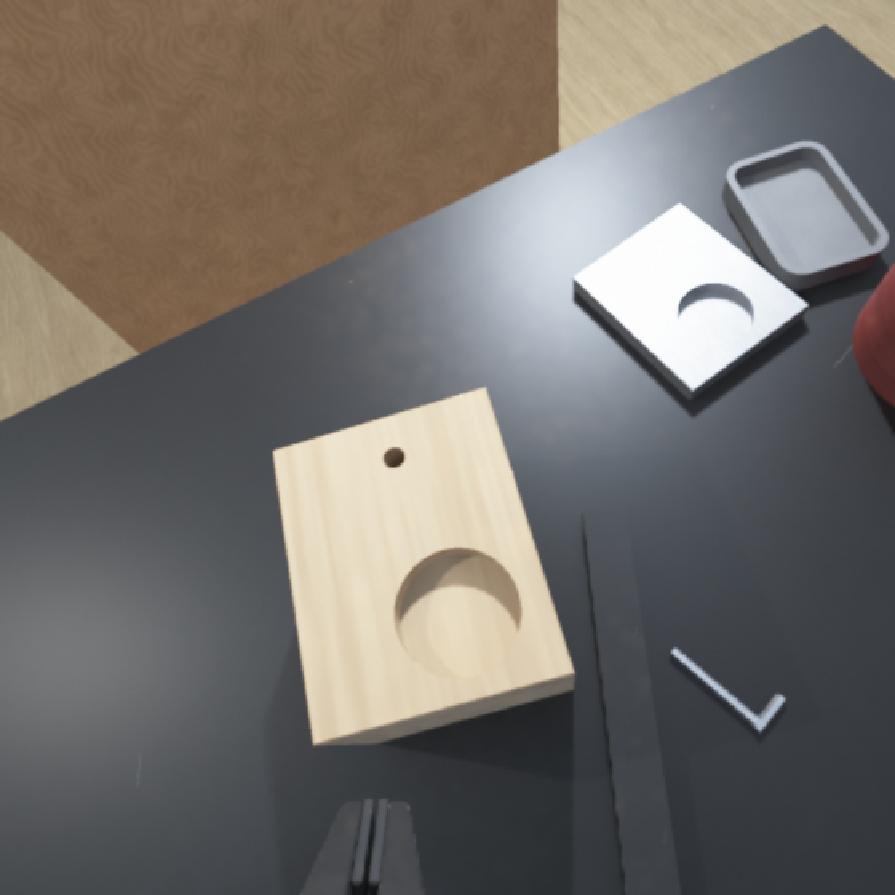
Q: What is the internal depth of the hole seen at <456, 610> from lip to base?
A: 0.008 m
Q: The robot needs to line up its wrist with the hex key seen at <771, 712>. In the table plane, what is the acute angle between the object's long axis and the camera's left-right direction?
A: 44 degrees
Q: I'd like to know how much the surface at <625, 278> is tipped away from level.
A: 0 degrees
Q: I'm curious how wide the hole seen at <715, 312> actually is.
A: 0.032 m
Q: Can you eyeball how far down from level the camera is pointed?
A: 64 degrees
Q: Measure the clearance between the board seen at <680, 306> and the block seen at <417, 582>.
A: 0.079 m
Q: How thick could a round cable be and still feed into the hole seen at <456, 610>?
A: 0.038 m
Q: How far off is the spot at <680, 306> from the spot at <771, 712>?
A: 0.169 m
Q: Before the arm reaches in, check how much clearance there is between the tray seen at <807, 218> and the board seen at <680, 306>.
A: 0.004 m
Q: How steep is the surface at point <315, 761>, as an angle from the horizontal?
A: 0 degrees
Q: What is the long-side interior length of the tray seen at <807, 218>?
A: 0.063 m
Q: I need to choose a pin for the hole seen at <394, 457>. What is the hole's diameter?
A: 0.008 m
